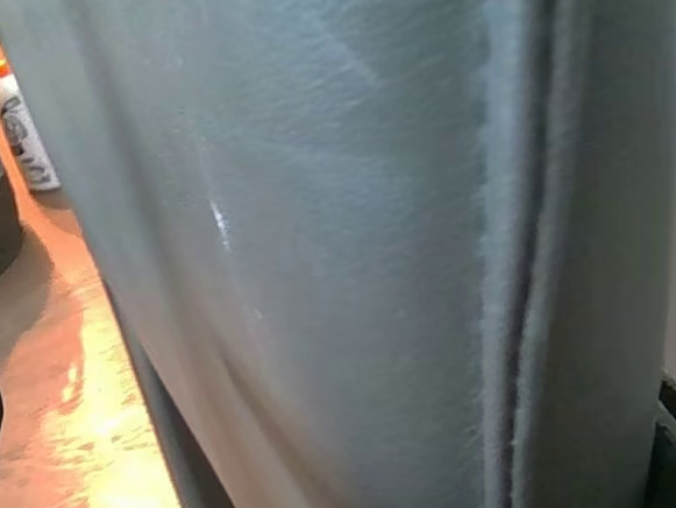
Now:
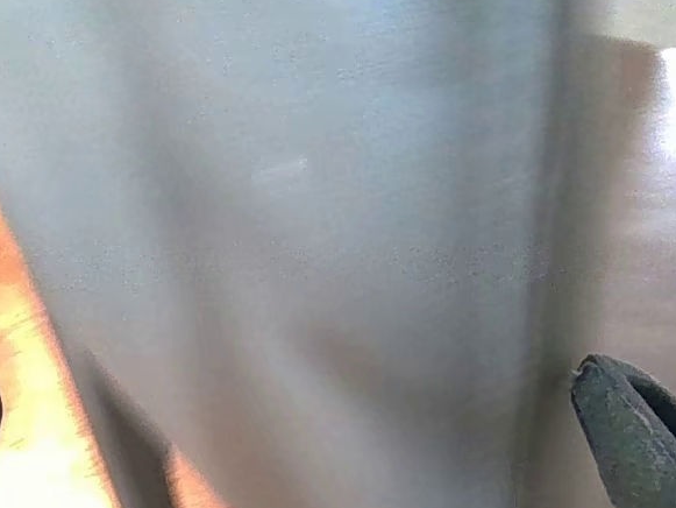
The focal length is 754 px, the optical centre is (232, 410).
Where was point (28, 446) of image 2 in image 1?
[83, 405]
